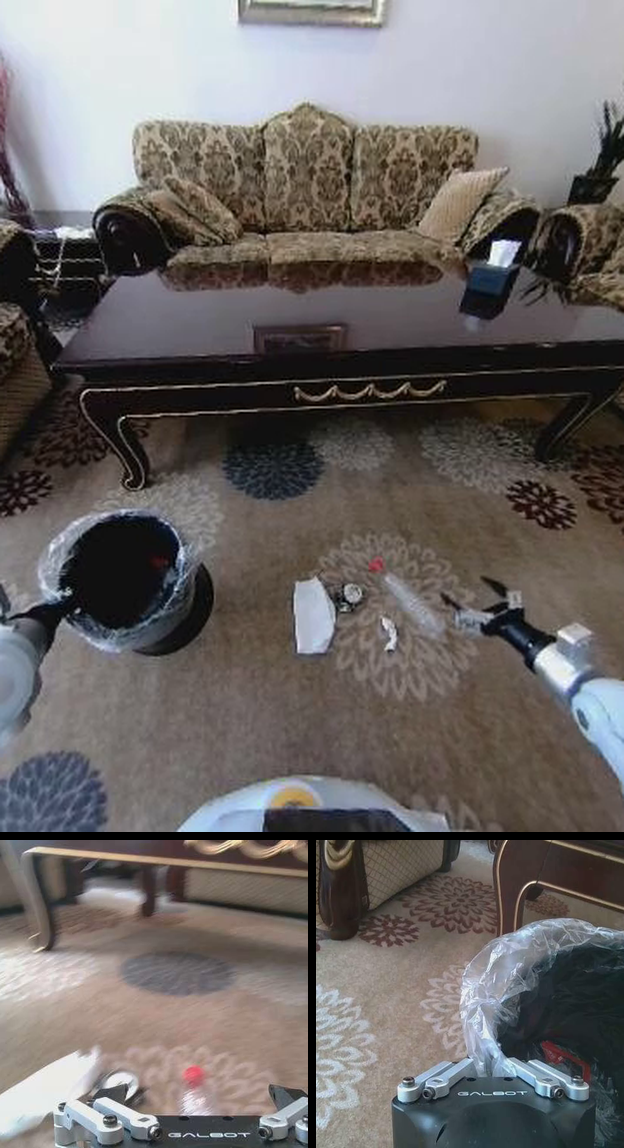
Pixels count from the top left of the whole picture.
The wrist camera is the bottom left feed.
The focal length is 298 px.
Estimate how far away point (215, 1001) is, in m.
0.780
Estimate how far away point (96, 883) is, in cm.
246.0
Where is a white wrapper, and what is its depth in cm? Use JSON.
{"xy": [36, 1092], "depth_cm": 46.3}
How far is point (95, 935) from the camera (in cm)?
120.5
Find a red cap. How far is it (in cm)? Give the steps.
Pixel: (192, 1076)
Edge pixels: (187, 1067), (201, 1084)
Apparent span = sqrt((201 - 187)**2 + (1084 - 1067)**2) = 22 px
Actual span ~ 3.5 cm
Distance from the camera = focal length * actual span / apparent span = 298 * 3.5 / 22 = 47.4 cm
